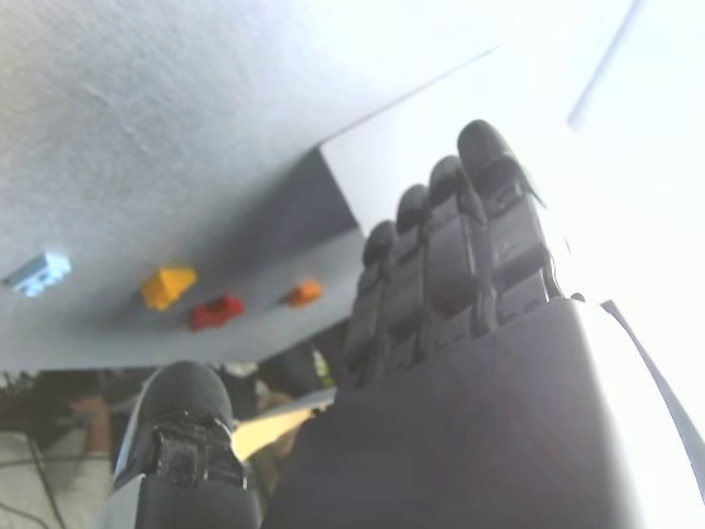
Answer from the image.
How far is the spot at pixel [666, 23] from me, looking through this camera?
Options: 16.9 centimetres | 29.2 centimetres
29.2 centimetres
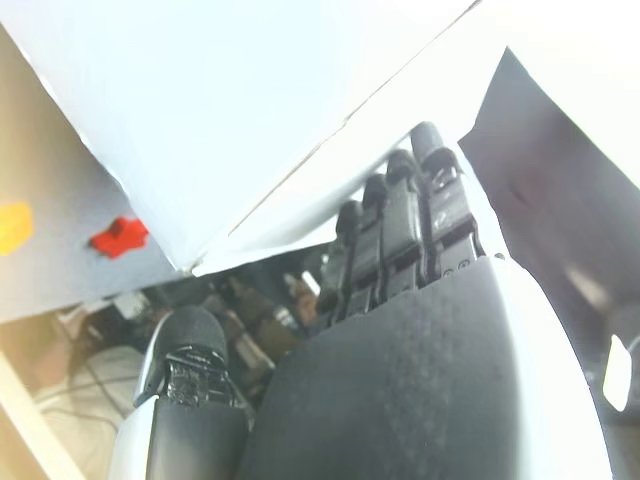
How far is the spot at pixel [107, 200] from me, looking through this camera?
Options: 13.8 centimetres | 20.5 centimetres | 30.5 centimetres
30.5 centimetres
